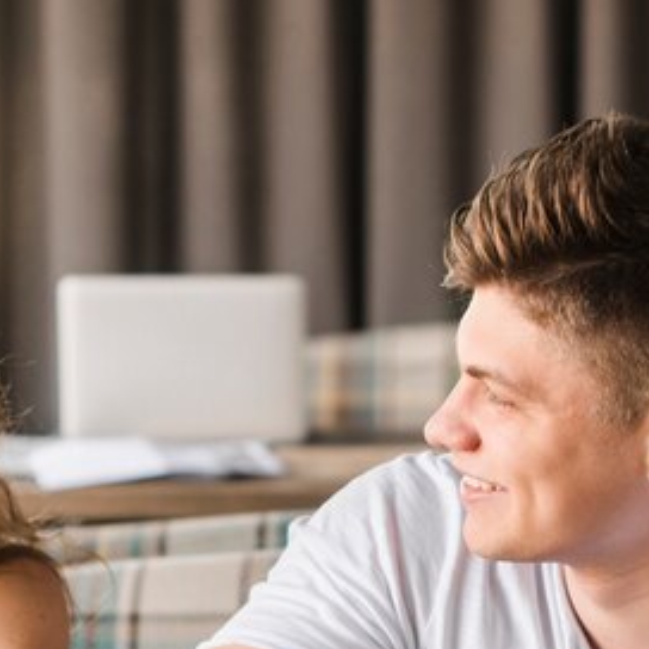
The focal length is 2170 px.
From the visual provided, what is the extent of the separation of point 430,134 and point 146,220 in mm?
637

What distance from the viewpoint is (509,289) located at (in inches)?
70.9

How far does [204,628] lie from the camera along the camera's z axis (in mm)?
2180

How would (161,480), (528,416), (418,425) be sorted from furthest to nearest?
(418,425) → (161,480) → (528,416)

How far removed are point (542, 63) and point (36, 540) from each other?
9.01 ft

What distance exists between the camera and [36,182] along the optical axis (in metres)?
4.70

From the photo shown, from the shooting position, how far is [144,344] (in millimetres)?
3662

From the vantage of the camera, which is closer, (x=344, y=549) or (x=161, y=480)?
(x=344, y=549)

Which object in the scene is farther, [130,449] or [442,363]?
[442,363]

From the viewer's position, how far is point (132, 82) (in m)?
4.68

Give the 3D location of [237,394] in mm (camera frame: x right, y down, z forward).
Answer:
(-148, 120, 3701)

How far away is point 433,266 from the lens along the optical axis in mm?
4597

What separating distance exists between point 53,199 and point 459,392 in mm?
2950

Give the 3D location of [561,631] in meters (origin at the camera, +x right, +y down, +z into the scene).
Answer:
(0.20, 0.25, 1.79)

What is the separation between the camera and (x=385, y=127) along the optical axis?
4602 mm

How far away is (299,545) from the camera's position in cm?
188

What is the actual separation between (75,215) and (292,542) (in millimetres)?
2786

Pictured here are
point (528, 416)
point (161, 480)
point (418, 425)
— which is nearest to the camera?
point (528, 416)

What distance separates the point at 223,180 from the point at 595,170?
2886 mm

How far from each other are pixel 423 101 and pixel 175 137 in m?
0.55

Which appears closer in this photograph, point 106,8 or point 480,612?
point 480,612

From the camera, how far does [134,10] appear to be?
468 cm

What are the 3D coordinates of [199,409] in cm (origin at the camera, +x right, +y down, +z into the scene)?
(-21, 14, 368)
